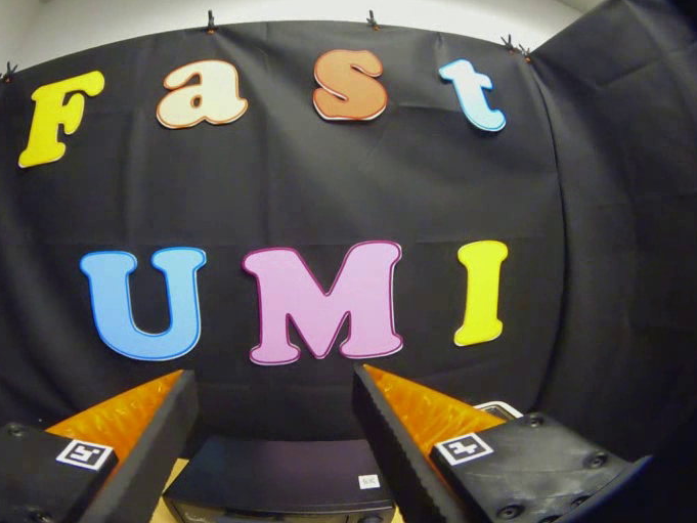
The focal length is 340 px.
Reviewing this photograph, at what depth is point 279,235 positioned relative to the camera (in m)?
0.731

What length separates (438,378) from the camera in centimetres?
80.9

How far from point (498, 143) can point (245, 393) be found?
1019 millimetres

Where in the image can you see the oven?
(279,503)

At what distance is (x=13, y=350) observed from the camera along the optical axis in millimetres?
568

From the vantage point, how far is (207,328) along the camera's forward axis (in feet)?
2.281

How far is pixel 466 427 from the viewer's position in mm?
90

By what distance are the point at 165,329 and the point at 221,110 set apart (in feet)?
2.072

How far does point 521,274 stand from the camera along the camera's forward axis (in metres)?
0.866

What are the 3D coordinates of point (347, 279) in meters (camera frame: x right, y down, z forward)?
(-0.001, 0.048, 0.757)

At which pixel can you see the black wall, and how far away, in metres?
[279, 189], 0.731 metres

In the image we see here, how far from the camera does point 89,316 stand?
63.7 centimetres

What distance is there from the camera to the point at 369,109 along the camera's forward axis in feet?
2.559

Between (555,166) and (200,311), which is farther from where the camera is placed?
(555,166)

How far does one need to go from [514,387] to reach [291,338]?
0.702m

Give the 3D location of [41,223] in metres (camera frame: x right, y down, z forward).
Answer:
(-0.795, -0.097, 0.601)

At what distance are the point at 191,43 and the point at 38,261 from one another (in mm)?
845

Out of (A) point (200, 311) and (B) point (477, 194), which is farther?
(B) point (477, 194)

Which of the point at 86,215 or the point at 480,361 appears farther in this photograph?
the point at 480,361
